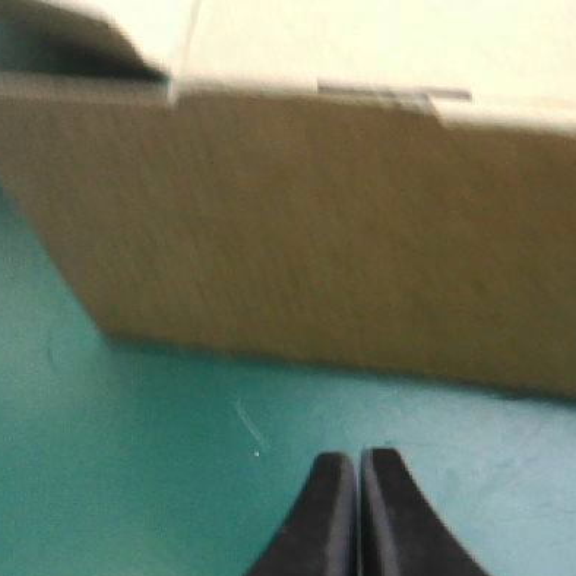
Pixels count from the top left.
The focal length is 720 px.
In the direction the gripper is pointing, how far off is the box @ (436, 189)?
6.7 cm
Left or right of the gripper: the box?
right
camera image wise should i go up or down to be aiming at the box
up
